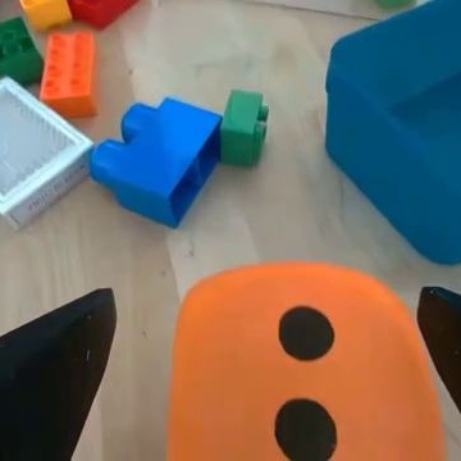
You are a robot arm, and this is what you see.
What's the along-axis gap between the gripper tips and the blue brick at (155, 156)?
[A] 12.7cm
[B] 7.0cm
[A] 12.7cm
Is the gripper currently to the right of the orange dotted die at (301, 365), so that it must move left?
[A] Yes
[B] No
[B] No
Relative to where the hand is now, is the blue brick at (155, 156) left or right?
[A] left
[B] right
[A] left
